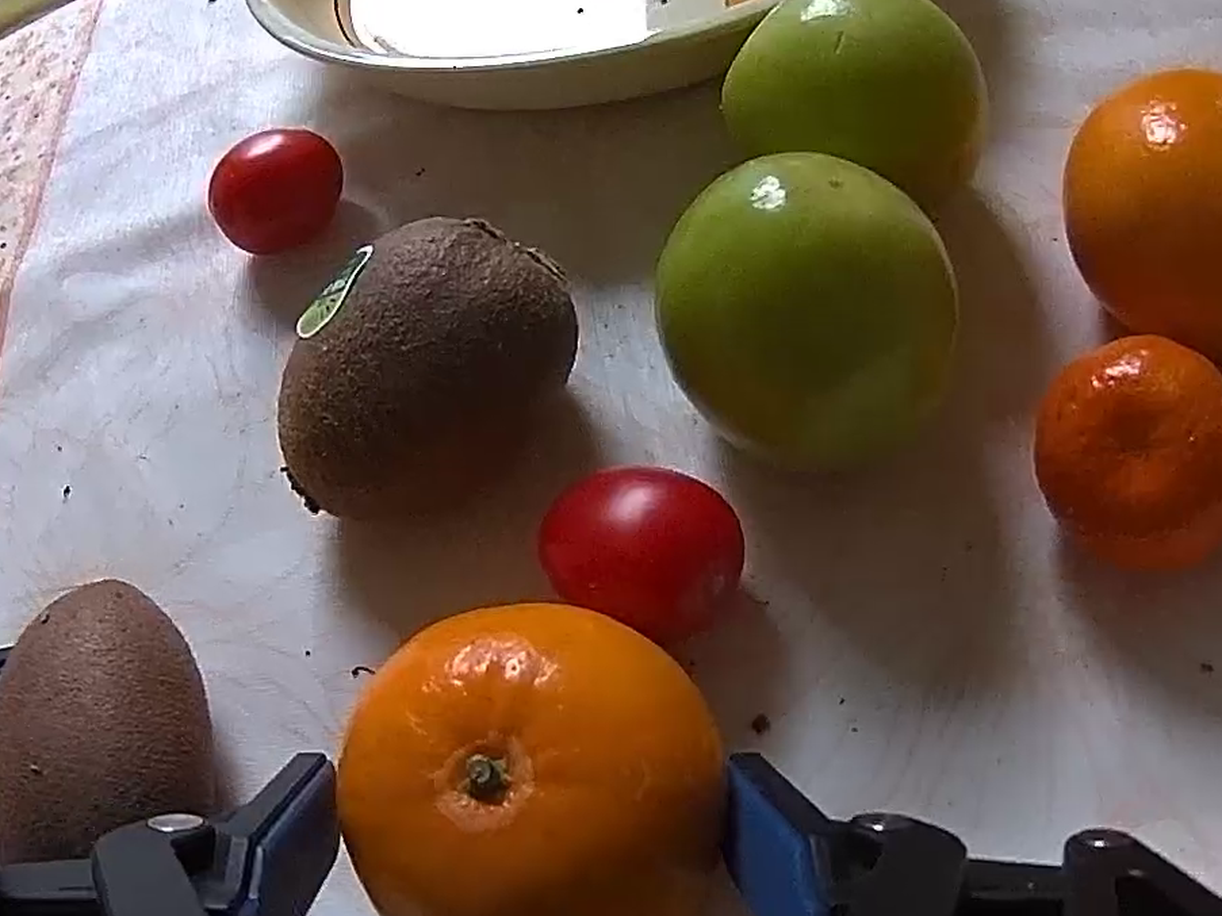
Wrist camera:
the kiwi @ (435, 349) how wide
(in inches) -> 1.8in.
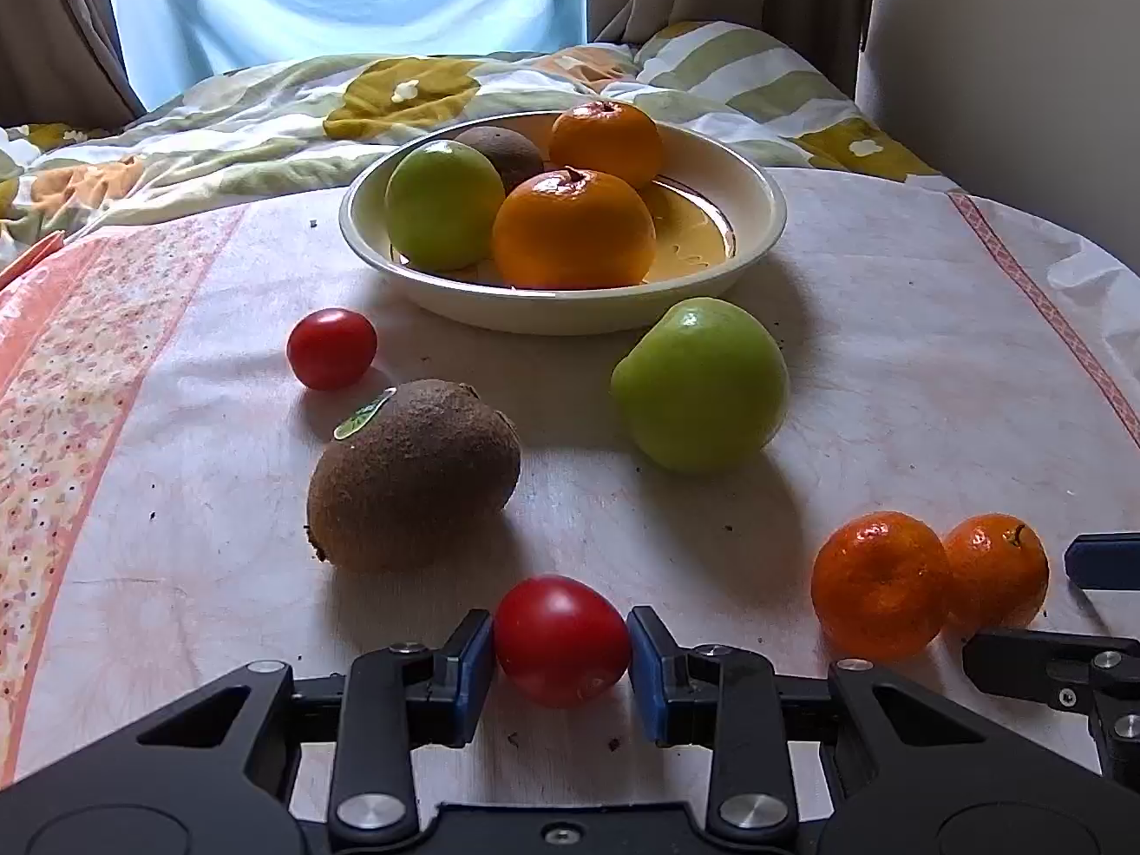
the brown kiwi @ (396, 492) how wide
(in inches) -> 1.6in.
